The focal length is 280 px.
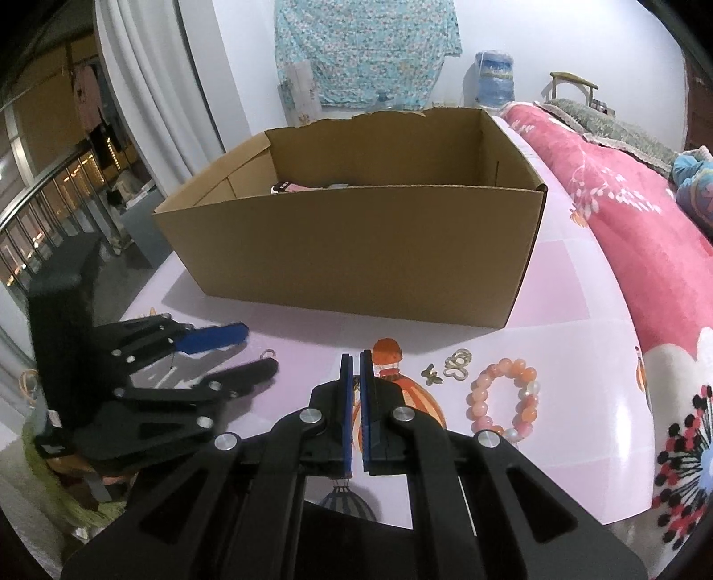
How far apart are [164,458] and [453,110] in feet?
1.27

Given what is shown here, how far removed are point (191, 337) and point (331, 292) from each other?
0.11m

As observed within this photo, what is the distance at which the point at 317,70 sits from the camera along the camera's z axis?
4.921 ft

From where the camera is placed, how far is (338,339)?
20.9 cm

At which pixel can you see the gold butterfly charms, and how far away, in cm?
(449, 370), 17.3 cm

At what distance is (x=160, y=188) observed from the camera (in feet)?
3.66

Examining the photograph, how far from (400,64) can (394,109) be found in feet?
1.20

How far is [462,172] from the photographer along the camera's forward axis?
298 mm

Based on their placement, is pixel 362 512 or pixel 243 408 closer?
pixel 362 512

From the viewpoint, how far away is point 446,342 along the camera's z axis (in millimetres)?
188

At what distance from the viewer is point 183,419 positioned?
0.11 meters

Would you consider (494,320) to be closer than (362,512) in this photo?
No

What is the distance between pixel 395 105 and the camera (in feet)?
5.31

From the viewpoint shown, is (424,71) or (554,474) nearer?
(554,474)

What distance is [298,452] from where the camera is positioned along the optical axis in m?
0.07

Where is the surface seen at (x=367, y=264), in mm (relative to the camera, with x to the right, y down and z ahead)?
(9, -19, 172)

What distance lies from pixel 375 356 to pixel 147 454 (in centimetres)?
15.9

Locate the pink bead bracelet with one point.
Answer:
(504, 397)

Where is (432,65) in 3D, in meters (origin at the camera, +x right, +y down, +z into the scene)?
(0.539, -1.554, 1.318)
